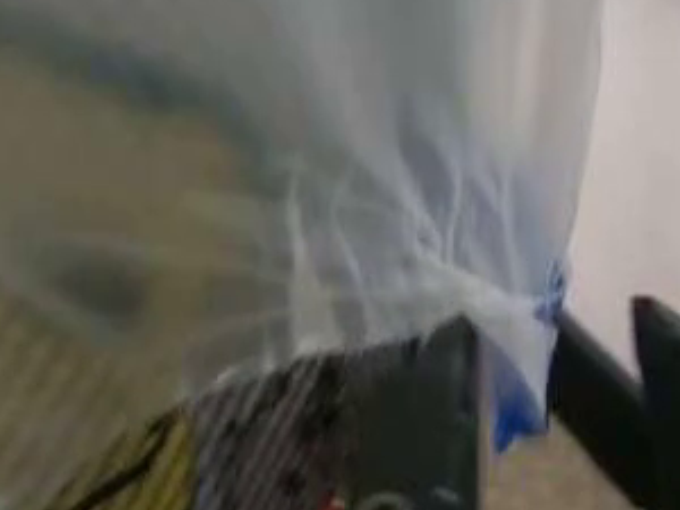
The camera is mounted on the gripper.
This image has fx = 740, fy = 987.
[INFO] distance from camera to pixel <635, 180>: 385 millimeters
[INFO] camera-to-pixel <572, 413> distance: 432 millimeters
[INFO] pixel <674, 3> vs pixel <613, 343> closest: pixel <674, 3>
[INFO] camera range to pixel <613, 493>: 403 millimeters
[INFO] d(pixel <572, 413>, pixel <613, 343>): 45 millimeters
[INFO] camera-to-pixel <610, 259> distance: 404 millimeters
